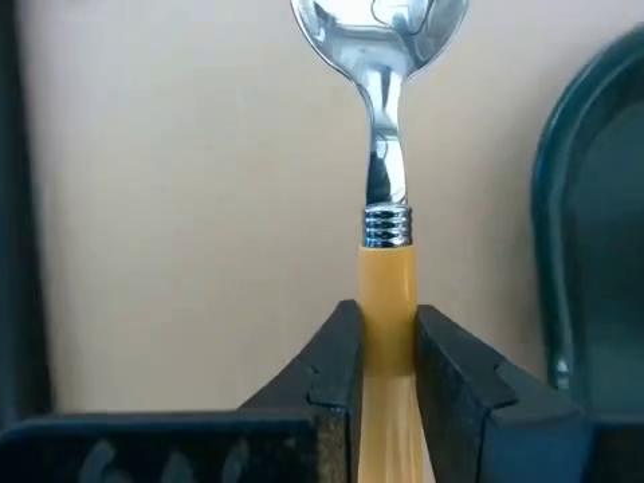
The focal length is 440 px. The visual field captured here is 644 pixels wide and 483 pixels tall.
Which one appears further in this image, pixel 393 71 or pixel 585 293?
pixel 585 293

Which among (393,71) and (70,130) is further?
(70,130)

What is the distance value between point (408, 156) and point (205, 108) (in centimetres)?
9.6

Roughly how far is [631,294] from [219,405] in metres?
0.184

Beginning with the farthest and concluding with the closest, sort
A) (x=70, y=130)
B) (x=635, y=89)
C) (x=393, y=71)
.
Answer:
(x=70, y=130) → (x=635, y=89) → (x=393, y=71)

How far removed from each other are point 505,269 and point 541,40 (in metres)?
0.102

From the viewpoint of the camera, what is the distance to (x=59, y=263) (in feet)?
0.678

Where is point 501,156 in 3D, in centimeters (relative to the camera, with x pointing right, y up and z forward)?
(7.8, 3.7, 18.5)

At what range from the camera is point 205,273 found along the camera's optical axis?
7.90 inches

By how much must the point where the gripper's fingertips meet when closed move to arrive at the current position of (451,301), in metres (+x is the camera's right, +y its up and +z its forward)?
(0.040, -0.006, 0.077)

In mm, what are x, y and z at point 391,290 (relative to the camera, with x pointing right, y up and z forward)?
(16, -11, 97)

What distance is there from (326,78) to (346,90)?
0.036 feet

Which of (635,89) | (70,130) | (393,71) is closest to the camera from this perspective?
(393,71)

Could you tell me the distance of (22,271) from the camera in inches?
7.91

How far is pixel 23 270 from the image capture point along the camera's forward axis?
201 mm

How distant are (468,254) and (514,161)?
1.76 inches

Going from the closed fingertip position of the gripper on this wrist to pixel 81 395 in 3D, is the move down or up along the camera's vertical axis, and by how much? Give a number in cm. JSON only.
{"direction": "down", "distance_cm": 5.0}

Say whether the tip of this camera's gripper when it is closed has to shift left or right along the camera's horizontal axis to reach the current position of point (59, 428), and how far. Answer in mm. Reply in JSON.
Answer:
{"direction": "left", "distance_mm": 38}

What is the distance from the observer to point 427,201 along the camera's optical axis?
0.624ft

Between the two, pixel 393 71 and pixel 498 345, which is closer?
pixel 393 71

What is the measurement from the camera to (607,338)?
176 millimetres

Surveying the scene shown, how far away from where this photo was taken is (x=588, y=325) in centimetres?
17.4

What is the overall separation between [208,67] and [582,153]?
170 millimetres

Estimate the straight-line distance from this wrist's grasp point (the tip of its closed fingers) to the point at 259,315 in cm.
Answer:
10.0

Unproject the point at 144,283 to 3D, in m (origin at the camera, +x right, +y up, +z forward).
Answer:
(-0.081, -0.019, 0.203)

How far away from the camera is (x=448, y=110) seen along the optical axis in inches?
7.50

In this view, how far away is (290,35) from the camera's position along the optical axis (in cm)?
20.4
